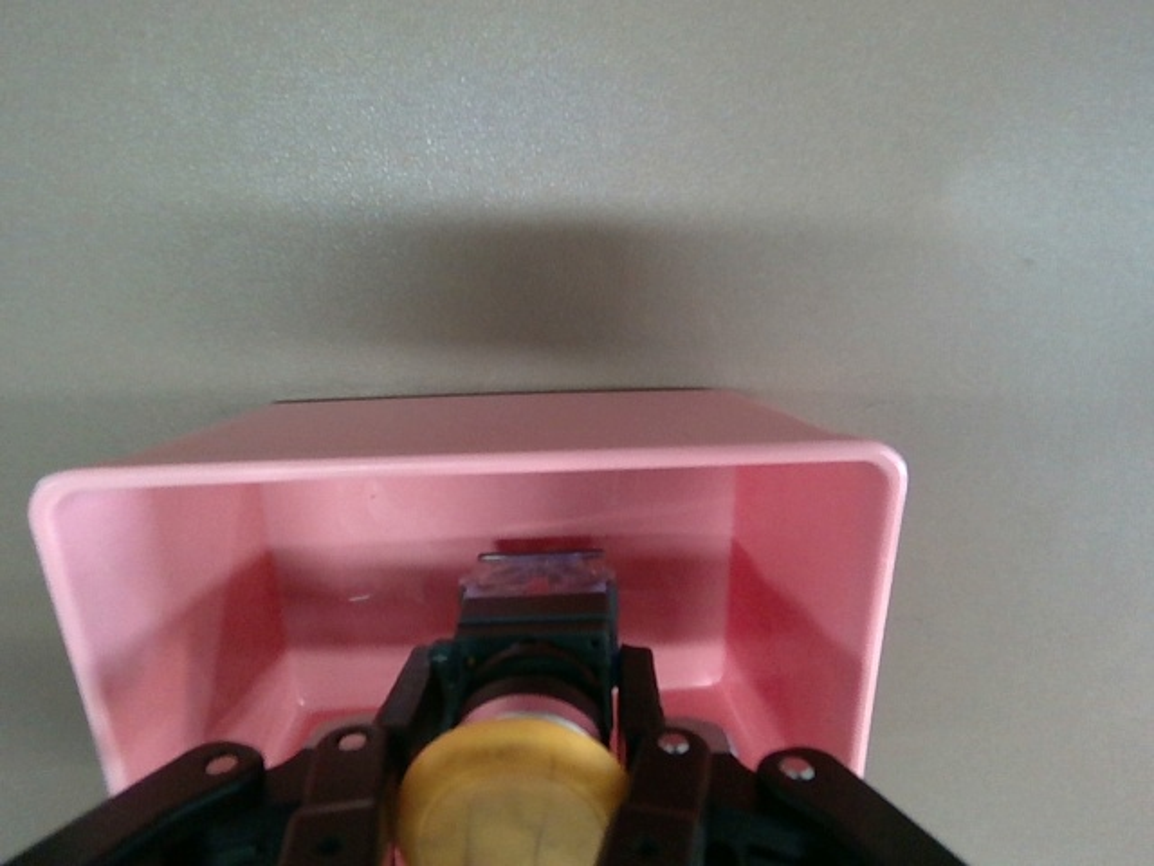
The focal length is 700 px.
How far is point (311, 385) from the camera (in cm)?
17.7
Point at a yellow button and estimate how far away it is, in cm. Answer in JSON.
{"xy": [514, 805], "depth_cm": 10.6}
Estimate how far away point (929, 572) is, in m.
0.210
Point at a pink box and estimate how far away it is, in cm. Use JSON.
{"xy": [794, 543], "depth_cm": 16.0}
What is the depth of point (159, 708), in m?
0.135
